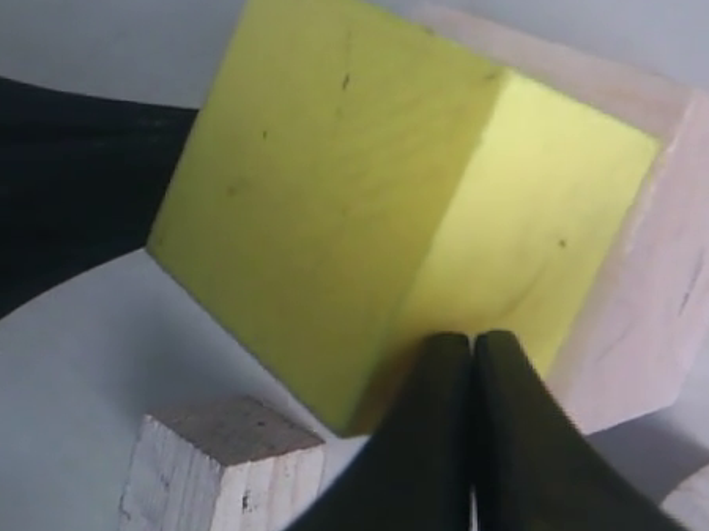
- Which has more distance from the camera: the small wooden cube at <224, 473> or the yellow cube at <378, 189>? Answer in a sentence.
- Comparing how far the yellow cube at <378, 189> and the small wooden cube at <224, 473> are from the camera, the farther is the small wooden cube.
